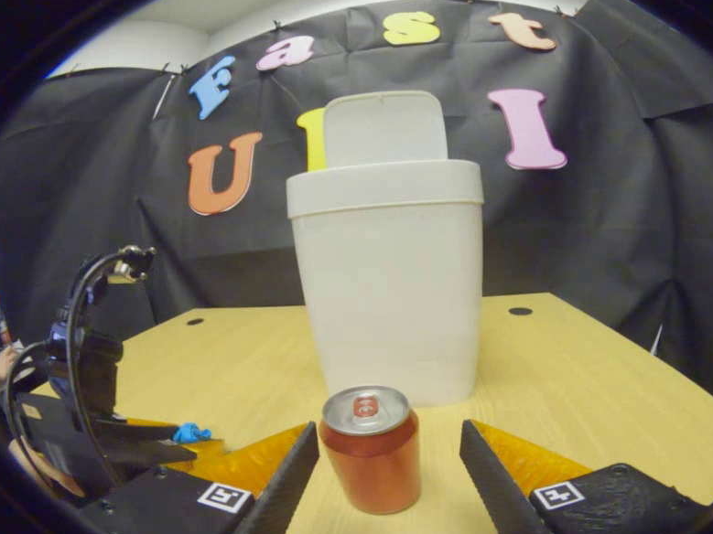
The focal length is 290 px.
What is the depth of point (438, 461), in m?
0.240
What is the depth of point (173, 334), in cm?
64.1
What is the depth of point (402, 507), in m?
0.178
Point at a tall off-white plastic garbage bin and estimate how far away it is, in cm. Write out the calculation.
Pixel: (387, 290)
Opposite edges: (295, 248), (482, 248)
Size in pixels = 482 - 295 = 187 px
Actual size ~ 19.0 cm
Depth = focal length * actual size / size in pixels = 290 * 19.0 / 187 = 29.5 cm
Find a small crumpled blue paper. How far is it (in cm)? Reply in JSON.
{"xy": [192, 432], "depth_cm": 21.9}
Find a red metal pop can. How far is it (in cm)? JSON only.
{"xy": [371, 450], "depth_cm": 15.0}
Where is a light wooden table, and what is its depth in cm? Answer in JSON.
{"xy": [607, 381], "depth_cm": 30.8}
